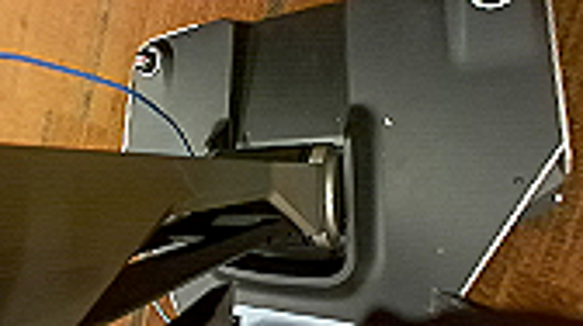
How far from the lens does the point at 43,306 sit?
0.107 meters

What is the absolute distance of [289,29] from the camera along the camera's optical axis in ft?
1.627

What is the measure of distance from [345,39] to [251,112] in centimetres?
17.7

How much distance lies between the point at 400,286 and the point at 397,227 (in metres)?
0.066

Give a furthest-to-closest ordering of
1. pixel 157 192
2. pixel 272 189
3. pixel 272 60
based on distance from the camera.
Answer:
1. pixel 272 60
2. pixel 272 189
3. pixel 157 192

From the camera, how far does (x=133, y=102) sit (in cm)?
56.7

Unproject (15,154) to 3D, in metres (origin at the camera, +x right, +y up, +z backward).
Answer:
(-0.091, 0.003, -0.103)

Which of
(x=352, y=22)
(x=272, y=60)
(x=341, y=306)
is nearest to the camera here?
(x=341, y=306)

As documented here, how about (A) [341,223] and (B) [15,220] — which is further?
(A) [341,223]

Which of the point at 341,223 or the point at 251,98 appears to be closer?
the point at 341,223

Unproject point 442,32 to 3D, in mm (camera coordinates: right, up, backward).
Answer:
(182, 156, -375)

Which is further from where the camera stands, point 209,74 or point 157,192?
point 209,74

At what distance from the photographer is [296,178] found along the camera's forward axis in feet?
0.980

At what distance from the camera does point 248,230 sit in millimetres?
245

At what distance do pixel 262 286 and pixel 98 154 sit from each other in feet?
1.077

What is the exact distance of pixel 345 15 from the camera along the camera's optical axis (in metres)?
0.438

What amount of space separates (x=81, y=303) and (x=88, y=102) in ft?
3.767

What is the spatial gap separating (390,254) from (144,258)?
10.78 inches

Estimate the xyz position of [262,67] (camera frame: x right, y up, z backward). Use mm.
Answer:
(-46, 154, -505)

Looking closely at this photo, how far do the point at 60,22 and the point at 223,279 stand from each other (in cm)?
117.5

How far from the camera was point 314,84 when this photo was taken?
18.02 inches

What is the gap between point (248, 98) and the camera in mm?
505

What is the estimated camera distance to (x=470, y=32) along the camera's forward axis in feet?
1.194
